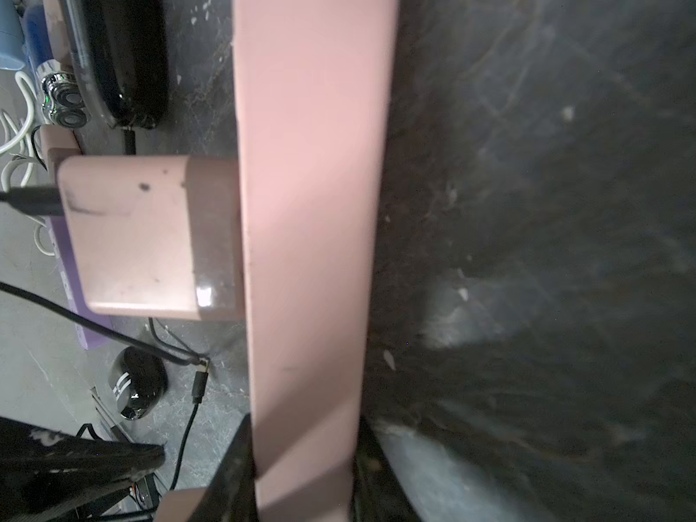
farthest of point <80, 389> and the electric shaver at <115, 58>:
Point <80, 389>.
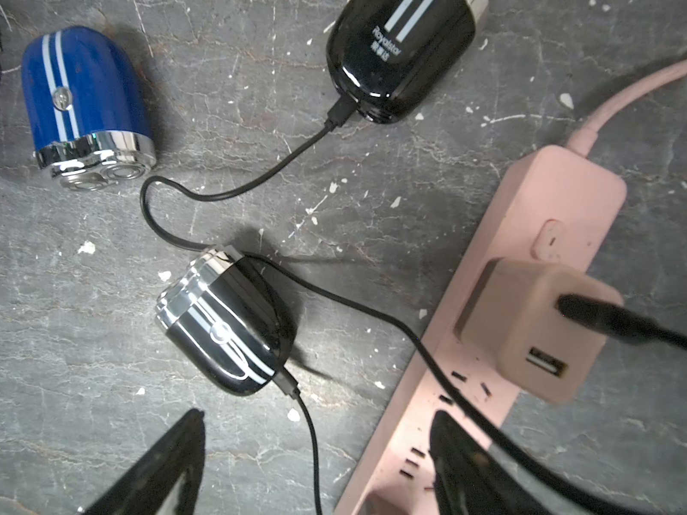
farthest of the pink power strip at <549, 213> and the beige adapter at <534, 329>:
The pink power strip.
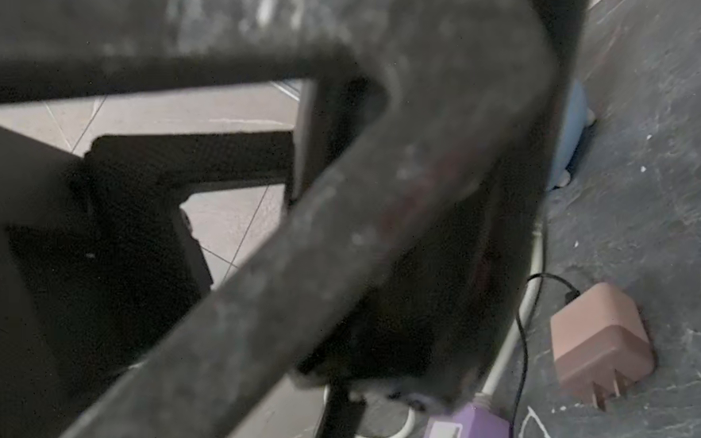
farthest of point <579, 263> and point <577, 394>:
Point <579, 263>.
